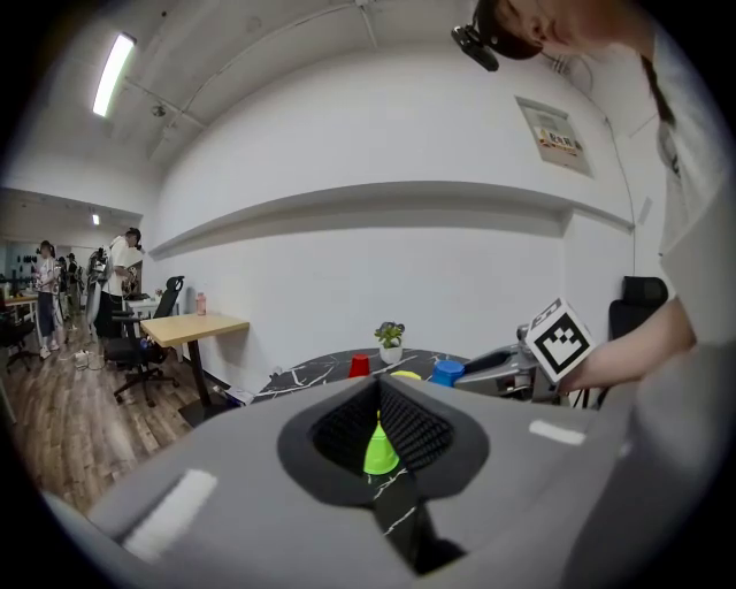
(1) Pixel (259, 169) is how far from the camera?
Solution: Approx. 0.882 m
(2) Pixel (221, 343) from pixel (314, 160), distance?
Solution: Approx. 1.589 m
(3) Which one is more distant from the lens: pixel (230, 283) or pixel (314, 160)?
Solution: Pixel (230, 283)
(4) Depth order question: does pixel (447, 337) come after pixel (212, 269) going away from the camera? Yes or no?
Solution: No
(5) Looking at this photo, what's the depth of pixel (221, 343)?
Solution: Approx. 1.199 m
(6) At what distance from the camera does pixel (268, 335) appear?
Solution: Approx. 1.052 m
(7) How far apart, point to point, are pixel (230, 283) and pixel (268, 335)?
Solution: Approx. 0.557 m
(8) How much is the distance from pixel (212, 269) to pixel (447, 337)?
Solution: Approx. 1.890 m
